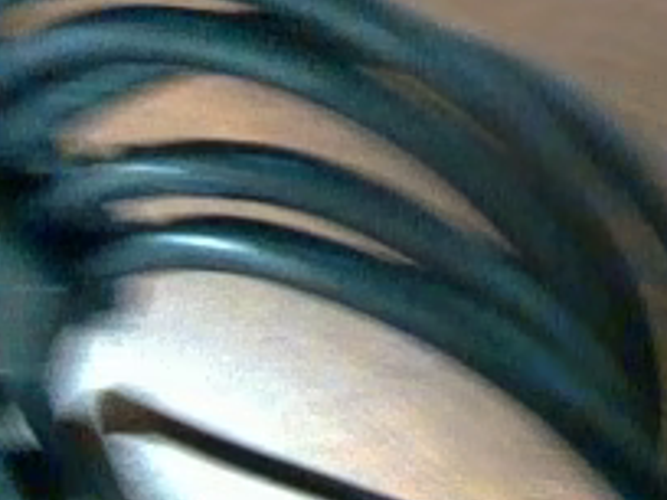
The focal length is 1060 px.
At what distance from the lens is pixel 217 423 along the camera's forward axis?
354 mm

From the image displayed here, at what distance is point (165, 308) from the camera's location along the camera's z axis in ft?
1.252

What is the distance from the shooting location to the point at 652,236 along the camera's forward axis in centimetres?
28.5

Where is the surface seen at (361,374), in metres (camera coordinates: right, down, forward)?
(0.010, 0.038, 0.327)

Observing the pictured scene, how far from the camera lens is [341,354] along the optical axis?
0.334 meters

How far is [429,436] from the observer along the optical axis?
1.009 feet

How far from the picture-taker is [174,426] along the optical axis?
14.33 inches

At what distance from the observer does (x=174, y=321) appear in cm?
37.7

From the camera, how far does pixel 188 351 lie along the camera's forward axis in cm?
36.9

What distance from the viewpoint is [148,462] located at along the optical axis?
1.200 ft
